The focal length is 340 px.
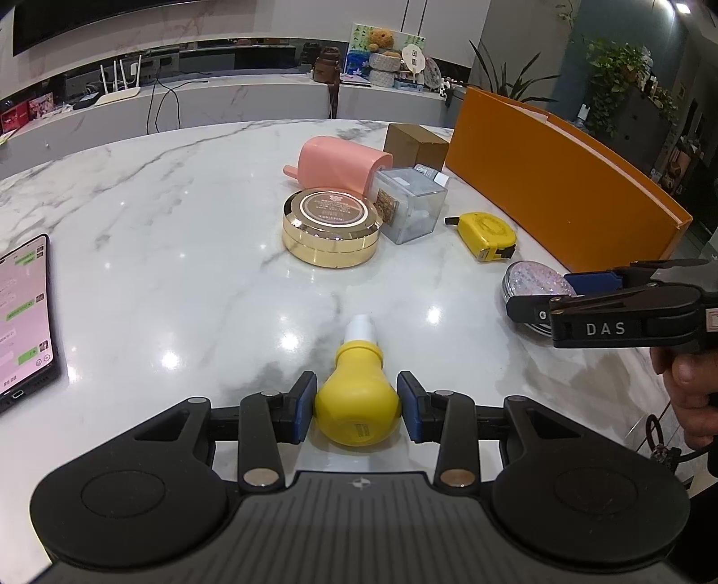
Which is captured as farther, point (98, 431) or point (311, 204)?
point (311, 204)

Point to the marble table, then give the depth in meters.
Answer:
(180, 252), 0.221 meters

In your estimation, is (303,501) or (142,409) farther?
(142,409)

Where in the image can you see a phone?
[25, 310]

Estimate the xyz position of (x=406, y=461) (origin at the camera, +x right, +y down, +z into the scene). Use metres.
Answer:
(0.023, 0.079, 0.149)

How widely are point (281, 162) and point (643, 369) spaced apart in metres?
0.425

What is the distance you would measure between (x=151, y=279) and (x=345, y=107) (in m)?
1.347

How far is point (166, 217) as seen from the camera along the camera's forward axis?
9.71 inches

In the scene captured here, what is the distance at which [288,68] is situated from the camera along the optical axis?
4.337 feet

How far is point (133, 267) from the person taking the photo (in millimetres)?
203

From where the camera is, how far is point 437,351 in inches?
7.85

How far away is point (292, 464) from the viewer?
0.461ft

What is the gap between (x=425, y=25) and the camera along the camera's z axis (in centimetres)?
124.7

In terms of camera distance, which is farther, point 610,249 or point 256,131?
point 256,131

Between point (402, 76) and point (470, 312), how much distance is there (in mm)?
1546

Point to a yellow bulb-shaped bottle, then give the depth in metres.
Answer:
[358,400], 0.123 metres

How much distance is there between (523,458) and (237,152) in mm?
401

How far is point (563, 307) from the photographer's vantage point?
0.152 metres

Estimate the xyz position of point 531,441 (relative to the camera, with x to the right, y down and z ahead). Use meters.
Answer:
(0.041, 0.034, 0.068)

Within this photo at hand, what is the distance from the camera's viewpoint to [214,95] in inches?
40.69
